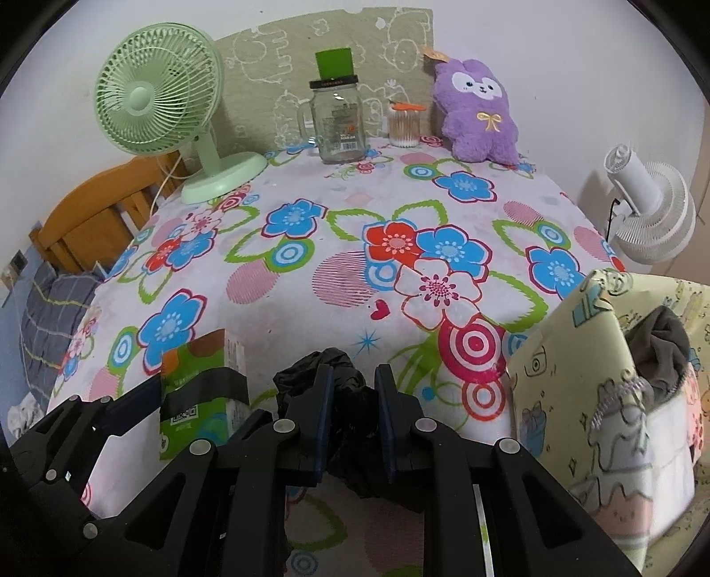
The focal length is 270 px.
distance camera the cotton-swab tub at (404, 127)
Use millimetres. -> The camera is 388 millimetres from the cotton-swab tub at (404, 127).
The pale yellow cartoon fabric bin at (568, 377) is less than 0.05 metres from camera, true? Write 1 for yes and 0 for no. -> 0
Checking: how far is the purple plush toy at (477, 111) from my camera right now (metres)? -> Looks like 0.312 metres.
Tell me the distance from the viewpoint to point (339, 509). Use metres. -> About 0.119 metres from the camera.
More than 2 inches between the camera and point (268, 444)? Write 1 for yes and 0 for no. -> 1
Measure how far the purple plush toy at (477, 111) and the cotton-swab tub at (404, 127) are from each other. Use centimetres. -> roughly 13.0 centimetres
